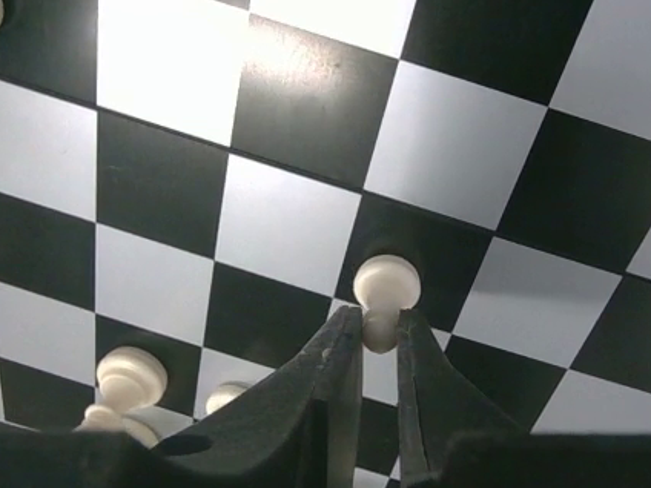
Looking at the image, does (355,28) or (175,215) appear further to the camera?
(175,215)

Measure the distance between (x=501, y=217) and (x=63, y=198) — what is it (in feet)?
0.356

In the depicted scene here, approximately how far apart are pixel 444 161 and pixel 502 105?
1.8cm

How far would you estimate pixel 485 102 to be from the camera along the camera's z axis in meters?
0.133

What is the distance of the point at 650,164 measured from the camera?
5.19 inches

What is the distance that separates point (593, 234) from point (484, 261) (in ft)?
0.084

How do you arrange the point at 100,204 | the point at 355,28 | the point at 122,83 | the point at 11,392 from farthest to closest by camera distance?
the point at 11,392, the point at 100,204, the point at 122,83, the point at 355,28

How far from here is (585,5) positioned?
4.66 inches

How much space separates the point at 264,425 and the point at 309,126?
80 millimetres

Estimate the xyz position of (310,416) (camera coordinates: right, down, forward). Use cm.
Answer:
(-0.2, 2.2, 8.5)

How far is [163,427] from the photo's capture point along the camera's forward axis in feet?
0.715

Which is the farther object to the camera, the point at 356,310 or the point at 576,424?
the point at 576,424

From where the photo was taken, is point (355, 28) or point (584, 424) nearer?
point (355, 28)

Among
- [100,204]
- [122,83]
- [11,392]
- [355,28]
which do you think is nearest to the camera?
[355,28]

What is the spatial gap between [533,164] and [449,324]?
4.9cm

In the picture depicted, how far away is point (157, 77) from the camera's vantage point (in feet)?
0.490

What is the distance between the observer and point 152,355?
7.85 inches

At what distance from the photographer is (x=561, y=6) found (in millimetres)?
120

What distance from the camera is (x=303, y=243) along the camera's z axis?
0.164m

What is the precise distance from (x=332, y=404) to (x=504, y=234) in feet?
0.243

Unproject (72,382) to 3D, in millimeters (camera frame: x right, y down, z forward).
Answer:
(-77, 43, 215)

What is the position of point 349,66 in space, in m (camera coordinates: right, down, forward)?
(0.005, -0.036, 0.137)

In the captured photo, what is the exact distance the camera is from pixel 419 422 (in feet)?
0.269
